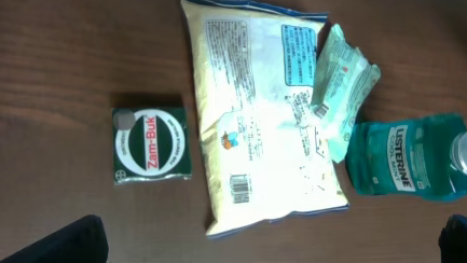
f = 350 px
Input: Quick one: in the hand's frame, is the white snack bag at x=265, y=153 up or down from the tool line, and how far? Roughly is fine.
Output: Move 9cm down.
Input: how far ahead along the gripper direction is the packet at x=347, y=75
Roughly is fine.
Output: Approximately 27cm.
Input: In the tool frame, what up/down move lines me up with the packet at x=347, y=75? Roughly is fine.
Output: The gripper should go 5cm down.
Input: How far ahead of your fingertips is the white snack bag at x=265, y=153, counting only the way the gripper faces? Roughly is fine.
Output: Around 19cm forward.
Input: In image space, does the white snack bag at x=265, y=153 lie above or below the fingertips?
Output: The white snack bag at x=265, y=153 appears above the fingertips in the frame.
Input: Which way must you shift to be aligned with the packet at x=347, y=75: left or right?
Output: The answer is right.
